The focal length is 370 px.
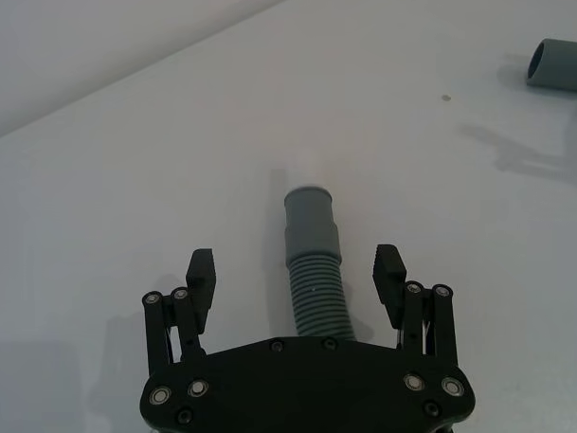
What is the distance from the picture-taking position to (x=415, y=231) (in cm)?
20.7

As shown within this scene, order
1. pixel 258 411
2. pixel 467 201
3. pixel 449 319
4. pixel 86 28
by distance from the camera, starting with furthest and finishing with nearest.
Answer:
pixel 86 28
pixel 467 201
pixel 449 319
pixel 258 411

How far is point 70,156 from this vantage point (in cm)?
25.8

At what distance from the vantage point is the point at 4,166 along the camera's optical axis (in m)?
0.258

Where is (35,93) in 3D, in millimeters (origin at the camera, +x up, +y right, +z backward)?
(94, -193, -279)

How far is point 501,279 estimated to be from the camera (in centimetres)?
18.8

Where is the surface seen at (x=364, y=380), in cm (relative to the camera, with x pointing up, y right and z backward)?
(-4.4, 2.0, -10.0)

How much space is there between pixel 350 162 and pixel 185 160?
10.7 centimetres

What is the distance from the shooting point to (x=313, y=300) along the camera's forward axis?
6.12 inches

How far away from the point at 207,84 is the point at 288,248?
172 millimetres

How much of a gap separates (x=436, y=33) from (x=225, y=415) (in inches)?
12.77

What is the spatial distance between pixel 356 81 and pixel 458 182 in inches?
4.37

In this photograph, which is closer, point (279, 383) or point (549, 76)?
point (279, 383)

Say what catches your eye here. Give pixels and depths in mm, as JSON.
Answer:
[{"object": "grey cuff", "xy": [312, 214], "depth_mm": 185}]

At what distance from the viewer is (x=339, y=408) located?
0.306 feet

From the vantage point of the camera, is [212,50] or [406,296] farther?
[212,50]

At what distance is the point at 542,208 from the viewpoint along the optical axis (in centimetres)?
20.9

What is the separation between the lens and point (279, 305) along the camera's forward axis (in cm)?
18.8
